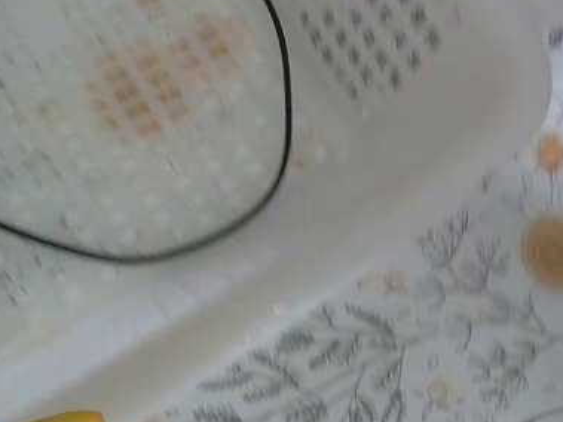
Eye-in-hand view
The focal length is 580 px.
If you measured straight from the spot at 220,106 to the spot at 265,321 with a ruler, what would you get (millimeters)? A rough figure will do. Tell me briefly. Approximately 145 mm.
Next: the spot at 248,318 or the spot at 505,210, which is closer to the camera? Tell me briefly. Looks like the spot at 248,318.
Estimate the camera's range to the spot at 302,416. I need it in millimeters. A rough figure will do. Tell me briefly. Somewhere near 249 mm.
how far apart the spot at 496,354 and the spot at 284,183
I need it in millimeters. A rough figure will do. Tell me briefly. Around 131 mm.
ok so the spot at 265,321 and the spot at 284,183, which one is further away from the camera in this shot
Tell me briefly. The spot at 284,183 is further away.
